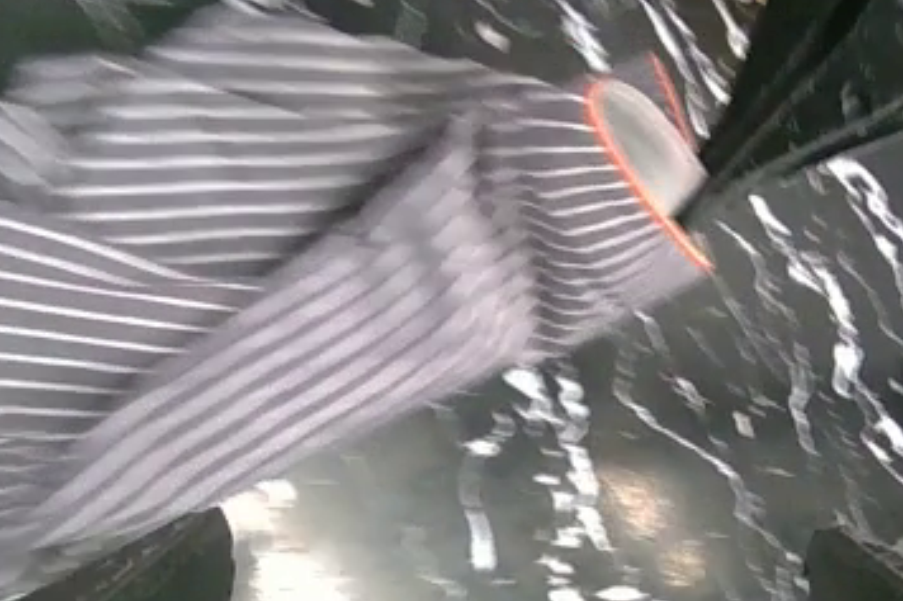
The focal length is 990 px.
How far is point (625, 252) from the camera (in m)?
0.281
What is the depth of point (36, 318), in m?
0.236
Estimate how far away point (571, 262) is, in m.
0.284
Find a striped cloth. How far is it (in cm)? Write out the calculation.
Pixel: (204, 257)
Edges: (107, 59), (289, 464)
Size in pixels = sqrt((289 - 107)^2 + (464 - 59)^2) = 444 px
True size ≈ 12.2 cm
Depth = focal length * true size / size in pixels = 990 * 12.2 / 444 = 27.2 cm
